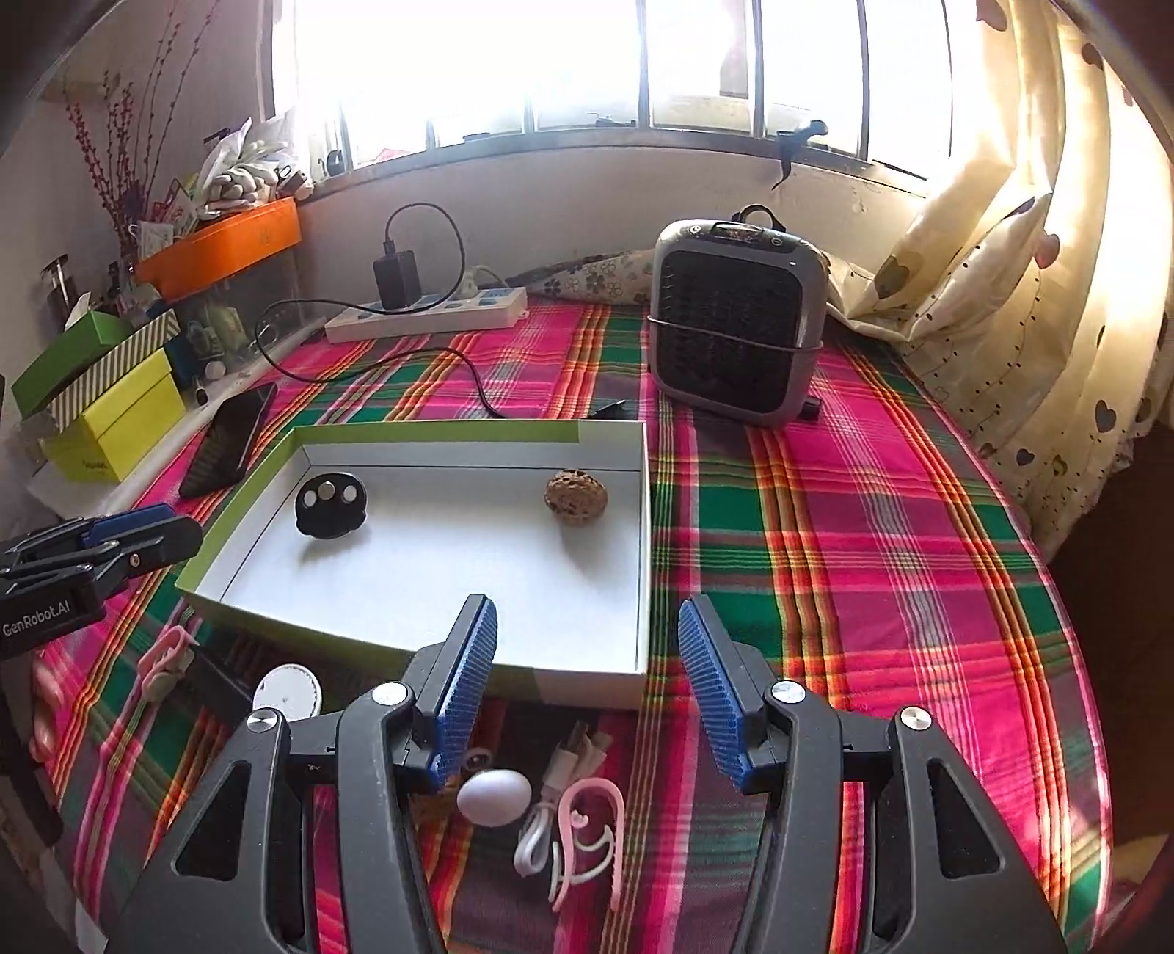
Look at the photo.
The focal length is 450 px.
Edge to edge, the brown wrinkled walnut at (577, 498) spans 1.1 inches.
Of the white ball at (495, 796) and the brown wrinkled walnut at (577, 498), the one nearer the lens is the white ball.
